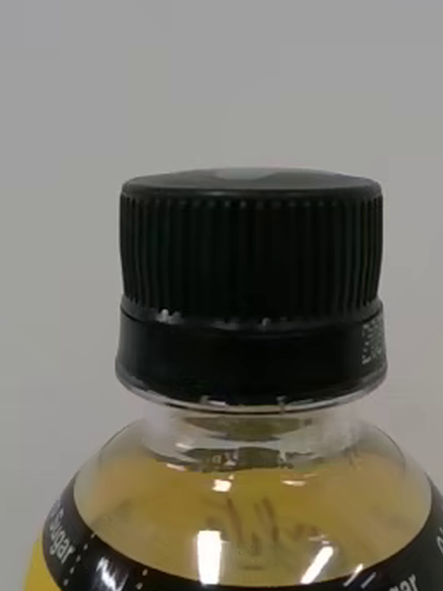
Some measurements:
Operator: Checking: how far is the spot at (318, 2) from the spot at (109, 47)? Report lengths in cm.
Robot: 6.4
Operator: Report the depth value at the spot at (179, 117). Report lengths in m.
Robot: 0.213
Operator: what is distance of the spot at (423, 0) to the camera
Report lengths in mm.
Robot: 202
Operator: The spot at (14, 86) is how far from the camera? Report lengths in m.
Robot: 0.220
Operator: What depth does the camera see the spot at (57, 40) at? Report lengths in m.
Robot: 0.219
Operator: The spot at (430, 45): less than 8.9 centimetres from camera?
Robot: nope
